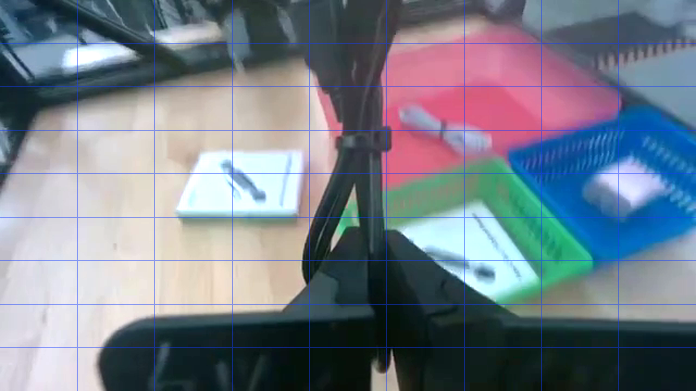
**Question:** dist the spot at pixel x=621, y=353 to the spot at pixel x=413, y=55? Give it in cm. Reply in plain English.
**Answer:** Best guess: 43.9 centimeters.

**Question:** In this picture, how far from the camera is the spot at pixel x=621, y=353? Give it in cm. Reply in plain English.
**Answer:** I'd estimate 3.6 centimeters.

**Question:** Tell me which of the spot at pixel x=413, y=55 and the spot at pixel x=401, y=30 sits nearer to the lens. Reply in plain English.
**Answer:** Pretty sure it's the spot at pixel x=413, y=55.

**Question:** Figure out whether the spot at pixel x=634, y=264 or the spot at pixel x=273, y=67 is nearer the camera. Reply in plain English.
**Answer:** The spot at pixel x=634, y=264 is closer to the camera.

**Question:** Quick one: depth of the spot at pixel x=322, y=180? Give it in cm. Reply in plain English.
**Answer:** About 37.7 centimeters from the camera.

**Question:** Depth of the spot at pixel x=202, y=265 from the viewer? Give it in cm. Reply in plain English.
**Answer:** Close to 31.8 centimeters.

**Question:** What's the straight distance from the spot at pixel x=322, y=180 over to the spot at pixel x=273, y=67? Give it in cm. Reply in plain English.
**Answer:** That's roughly 26.7 centimeters.

